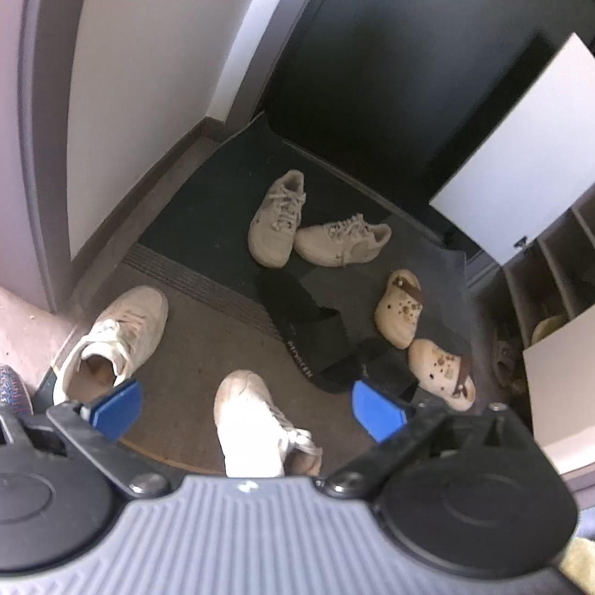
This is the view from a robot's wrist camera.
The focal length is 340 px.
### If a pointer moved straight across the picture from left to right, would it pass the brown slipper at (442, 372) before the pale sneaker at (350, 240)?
no

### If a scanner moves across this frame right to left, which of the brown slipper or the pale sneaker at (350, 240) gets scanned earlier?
the brown slipper

